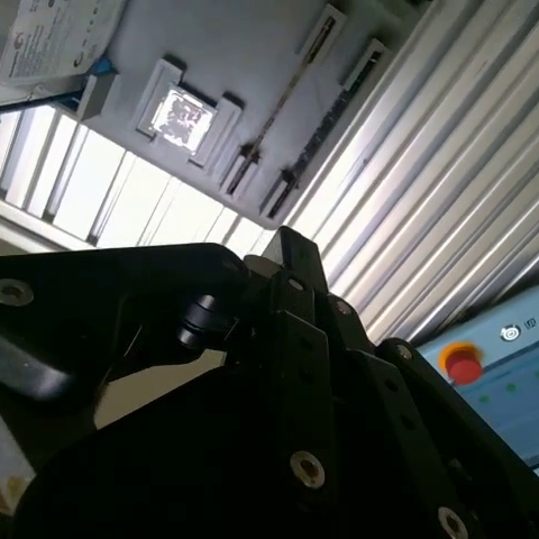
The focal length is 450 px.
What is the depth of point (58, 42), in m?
0.234
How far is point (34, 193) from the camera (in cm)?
36.1
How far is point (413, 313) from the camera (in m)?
0.413
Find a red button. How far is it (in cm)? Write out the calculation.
Position in the image: (464, 370)
Opposite edges: (457, 351), (469, 383)
Apparent size = sqrt((469 - 457)**2 + (383 - 351)**2) = 34 px
Physical size ~ 3.0 cm
Depth = focal length * physical size / apparent size = 450 * 3.0 / 34 = 39.7 cm
